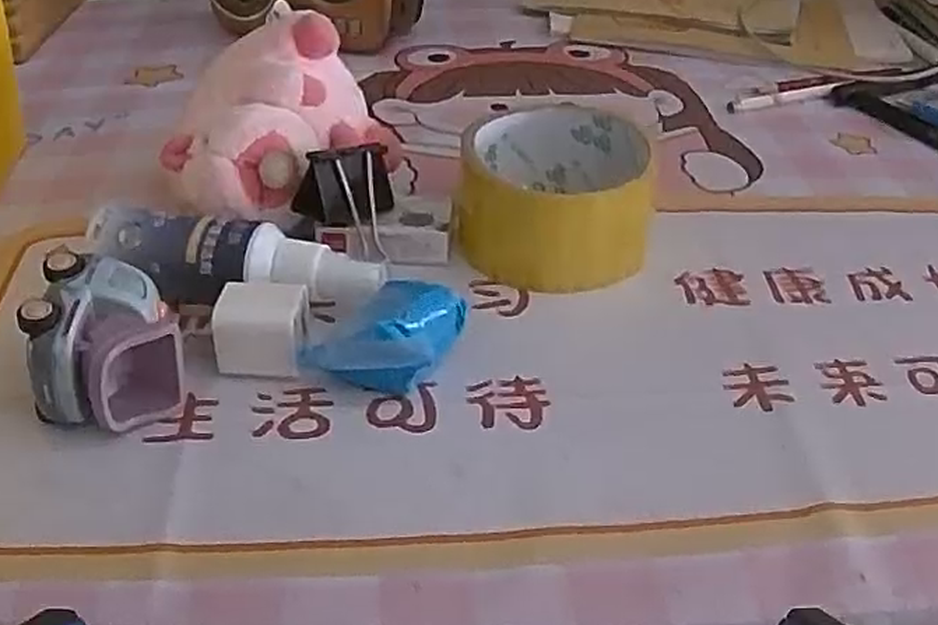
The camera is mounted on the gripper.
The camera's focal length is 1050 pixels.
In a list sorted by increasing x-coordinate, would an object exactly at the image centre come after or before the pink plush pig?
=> after
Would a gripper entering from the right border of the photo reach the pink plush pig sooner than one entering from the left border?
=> no
